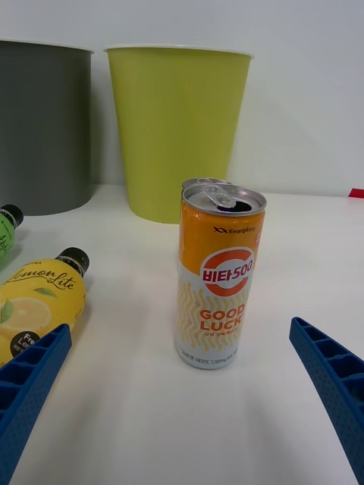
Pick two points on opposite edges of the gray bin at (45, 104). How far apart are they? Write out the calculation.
Physical span ≈ 22.5 cm
Opposite edges: (45, 45), (45, 214)
Span in pixels = 214 - 45 = 169 px
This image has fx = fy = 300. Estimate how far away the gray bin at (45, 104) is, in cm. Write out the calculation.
Distance = focal length × physical span / span in pixels = 300 × 22.5 / 169 = 39.9 cm
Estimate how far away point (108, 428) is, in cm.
18.7
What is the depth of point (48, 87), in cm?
37.9
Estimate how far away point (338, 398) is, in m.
0.09
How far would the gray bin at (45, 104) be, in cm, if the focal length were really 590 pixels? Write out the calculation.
Distance = focal length × physical span / span in pixels = 590 × 22.5 / 169 = 78.6 cm
